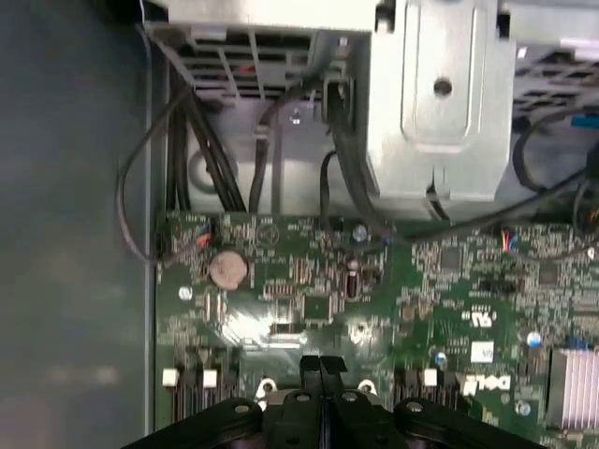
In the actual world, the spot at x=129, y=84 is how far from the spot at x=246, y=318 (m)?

Roughly 0.131 m in a straight line.

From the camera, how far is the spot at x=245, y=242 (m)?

Close to 0.204 m.

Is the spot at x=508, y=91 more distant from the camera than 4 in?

Yes.

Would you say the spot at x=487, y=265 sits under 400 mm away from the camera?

Yes.

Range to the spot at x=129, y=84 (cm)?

Depth: 16.8 cm.

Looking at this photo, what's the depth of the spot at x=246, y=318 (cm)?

Estimated at 20.7 cm.

